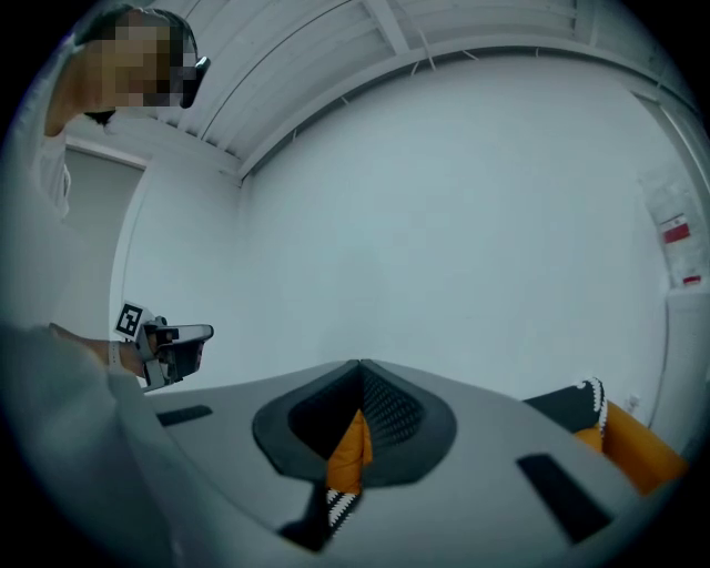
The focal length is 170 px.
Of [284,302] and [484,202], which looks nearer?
[484,202]

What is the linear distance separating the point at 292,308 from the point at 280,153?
1581 millimetres

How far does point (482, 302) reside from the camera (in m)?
0.54

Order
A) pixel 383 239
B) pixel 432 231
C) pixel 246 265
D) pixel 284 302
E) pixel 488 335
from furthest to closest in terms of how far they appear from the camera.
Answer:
pixel 246 265, pixel 284 302, pixel 383 239, pixel 432 231, pixel 488 335

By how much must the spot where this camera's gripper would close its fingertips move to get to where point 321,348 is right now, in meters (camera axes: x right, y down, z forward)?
(-0.205, 0.325, 0.758)

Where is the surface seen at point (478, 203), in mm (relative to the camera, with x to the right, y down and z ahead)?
(485, -312, 568)

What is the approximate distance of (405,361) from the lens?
0.65m

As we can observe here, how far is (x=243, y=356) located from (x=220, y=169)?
198.4 cm

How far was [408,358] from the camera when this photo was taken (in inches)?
25.45

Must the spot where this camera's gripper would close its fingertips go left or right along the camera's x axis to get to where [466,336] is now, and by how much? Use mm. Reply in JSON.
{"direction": "right", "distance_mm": 406}

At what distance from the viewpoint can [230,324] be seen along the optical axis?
3.958 feet

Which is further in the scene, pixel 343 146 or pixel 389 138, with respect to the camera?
pixel 343 146

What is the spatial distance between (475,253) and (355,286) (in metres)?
0.54

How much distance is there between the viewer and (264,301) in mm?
1162

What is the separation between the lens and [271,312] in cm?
110.6

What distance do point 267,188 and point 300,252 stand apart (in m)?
0.93

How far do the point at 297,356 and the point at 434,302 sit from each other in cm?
83.7

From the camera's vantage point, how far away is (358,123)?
93.3cm

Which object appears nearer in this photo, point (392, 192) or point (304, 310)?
point (392, 192)

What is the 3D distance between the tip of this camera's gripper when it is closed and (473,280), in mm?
631

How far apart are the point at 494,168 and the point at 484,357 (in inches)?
31.12

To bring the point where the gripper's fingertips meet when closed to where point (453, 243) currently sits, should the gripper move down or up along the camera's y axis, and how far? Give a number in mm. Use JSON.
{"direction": "up", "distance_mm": 197}

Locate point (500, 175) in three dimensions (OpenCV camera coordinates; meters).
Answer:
(0.601, -0.444, 0.521)

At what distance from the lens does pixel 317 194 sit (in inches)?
39.83

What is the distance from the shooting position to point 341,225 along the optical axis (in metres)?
0.89

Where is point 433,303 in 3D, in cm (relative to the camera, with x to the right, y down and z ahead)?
(28.8, 9.3, 62.7)

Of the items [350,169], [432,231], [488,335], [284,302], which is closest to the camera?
[488,335]
